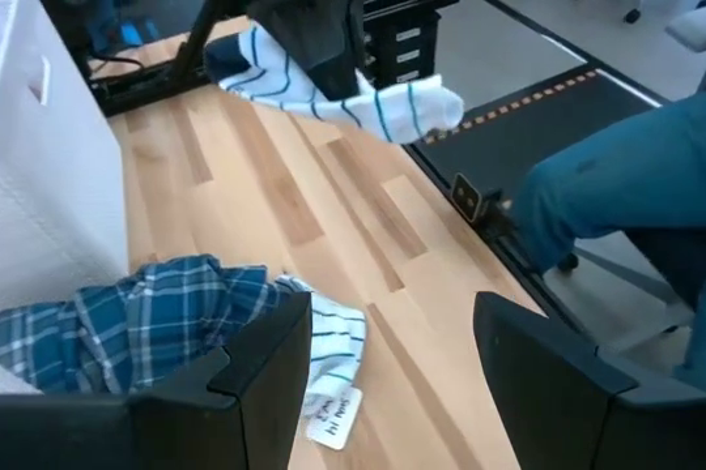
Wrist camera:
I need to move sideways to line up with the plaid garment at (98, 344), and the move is 19.0 centimetres to the left.
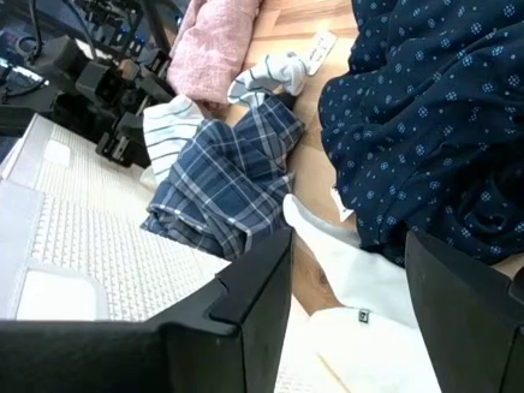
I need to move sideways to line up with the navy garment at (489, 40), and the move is 6.6 centimetres to the right.
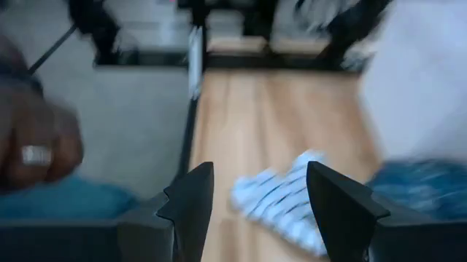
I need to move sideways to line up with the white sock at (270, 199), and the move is 4.2 centimetres to the right.
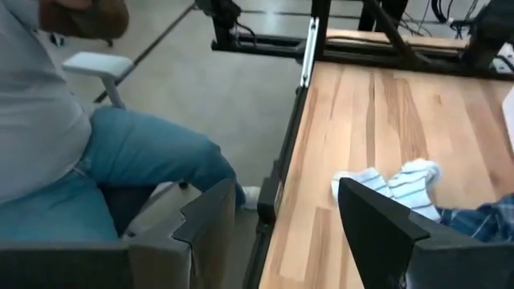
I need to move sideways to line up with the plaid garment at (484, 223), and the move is 25.3 centimetres to the right.
